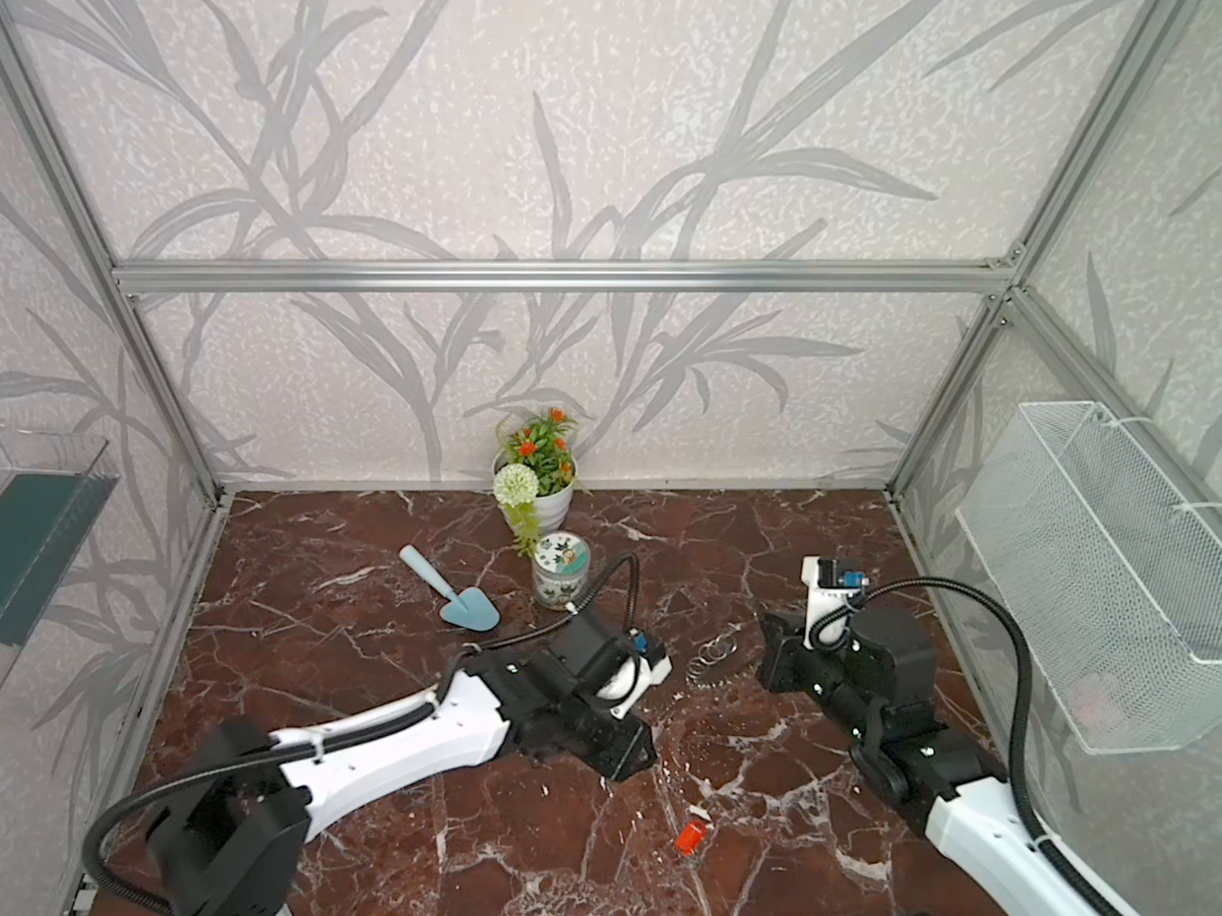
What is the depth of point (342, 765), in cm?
48.0
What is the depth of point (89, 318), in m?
0.953
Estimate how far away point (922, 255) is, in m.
0.975
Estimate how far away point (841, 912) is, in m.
0.814
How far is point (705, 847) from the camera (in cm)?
85.8
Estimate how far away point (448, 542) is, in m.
1.166
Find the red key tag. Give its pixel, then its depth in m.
(695, 832), 0.868 m
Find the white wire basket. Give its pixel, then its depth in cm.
(1127, 644), 79.1 cm
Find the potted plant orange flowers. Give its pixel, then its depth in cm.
(533, 476), 104.4 cm
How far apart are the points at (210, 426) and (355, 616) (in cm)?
41.0
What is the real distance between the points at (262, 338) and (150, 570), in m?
0.392
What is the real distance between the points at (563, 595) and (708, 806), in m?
0.343
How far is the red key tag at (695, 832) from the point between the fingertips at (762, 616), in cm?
27.6
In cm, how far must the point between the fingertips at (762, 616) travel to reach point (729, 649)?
5.4
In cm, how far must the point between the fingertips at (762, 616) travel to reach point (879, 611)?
18.7
